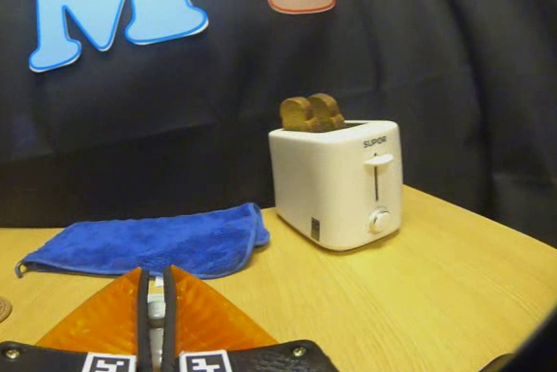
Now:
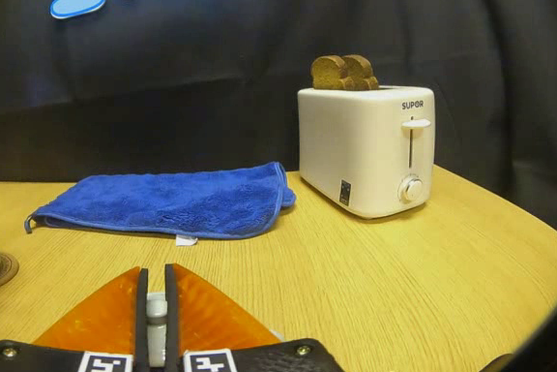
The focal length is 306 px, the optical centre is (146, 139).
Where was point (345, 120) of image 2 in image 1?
[312, 161]
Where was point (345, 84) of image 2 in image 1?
[311, 125]
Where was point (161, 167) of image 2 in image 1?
[142, 210]
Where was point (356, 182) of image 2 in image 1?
[325, 219]
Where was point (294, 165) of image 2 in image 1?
[270, 201]
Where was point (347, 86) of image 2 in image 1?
[313, 127]
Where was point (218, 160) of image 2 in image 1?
[197, 201]
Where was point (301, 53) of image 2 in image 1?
[270, 94]
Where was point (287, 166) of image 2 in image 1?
[263, 204]
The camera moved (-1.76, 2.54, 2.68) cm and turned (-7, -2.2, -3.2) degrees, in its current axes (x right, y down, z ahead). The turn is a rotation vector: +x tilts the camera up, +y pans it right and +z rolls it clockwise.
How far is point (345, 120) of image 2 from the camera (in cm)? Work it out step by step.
Same point in image 1: (312, 161)
Lens distortion: too large to triangulate
Depth by eye ~ 29.3 cm
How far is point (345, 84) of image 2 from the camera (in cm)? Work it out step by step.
Same point in image 1: (311, 125)
Lens distortion: too large to triangulate
Depth by eye ~ 32.2 cm
